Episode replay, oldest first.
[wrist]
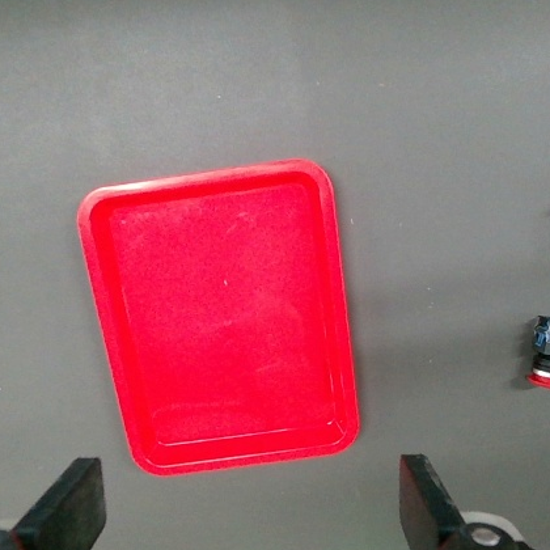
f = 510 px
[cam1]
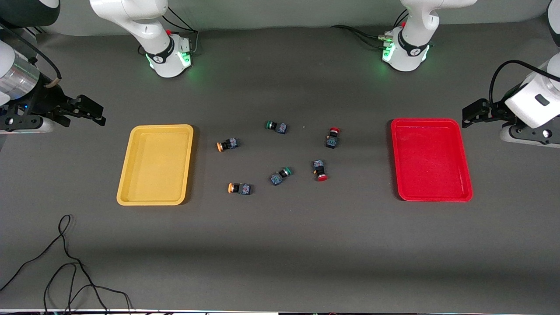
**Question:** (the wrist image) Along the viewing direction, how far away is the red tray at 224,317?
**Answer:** The red tray at 224,317 has a depth from the camera of 0.570 metres.

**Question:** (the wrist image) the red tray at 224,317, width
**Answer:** The real-world width of the red tray at 224,317 is close to 0.267 metres.

